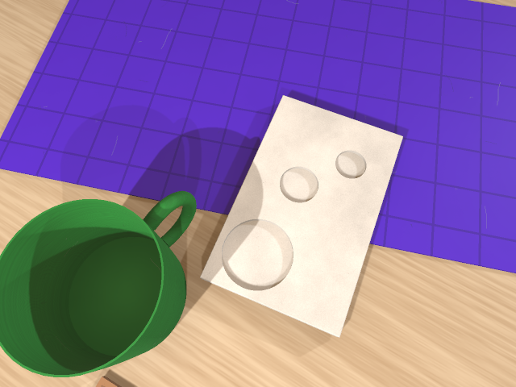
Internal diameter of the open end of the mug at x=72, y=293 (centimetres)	9.4 centimetres
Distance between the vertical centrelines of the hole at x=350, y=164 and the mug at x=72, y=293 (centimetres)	20.3 centimetres
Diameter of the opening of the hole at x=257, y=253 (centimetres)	5.4 centimetres
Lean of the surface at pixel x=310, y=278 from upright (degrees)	90 deg
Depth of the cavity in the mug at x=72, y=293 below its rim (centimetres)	8.2 centimetres
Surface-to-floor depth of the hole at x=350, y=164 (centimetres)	0.4 centimetres
